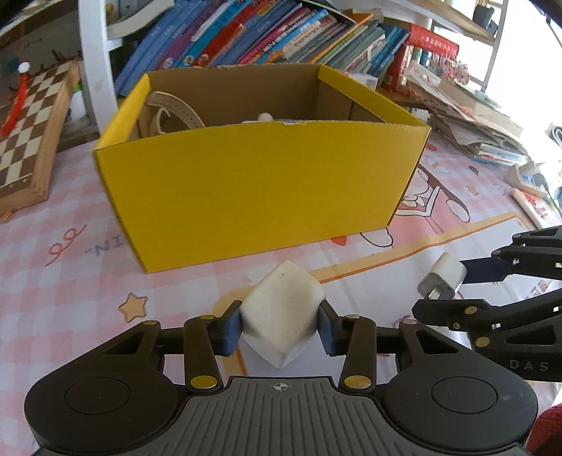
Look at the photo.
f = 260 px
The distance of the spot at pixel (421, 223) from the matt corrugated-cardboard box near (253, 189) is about 20.9 cm.
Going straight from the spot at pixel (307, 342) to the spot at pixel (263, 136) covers 11.7 cm.
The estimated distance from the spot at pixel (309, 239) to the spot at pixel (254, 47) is 41.4 cm.
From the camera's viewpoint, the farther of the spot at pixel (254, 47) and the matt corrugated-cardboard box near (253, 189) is the spot at pixel (254, 47).
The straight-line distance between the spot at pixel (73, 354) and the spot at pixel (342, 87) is 37.9 cm.
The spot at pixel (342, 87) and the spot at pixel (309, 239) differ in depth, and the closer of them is the spot at pixel (309, 239).
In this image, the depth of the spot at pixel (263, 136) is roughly 14.0 cm.
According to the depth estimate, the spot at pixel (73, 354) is 14.1 cm from the camera.
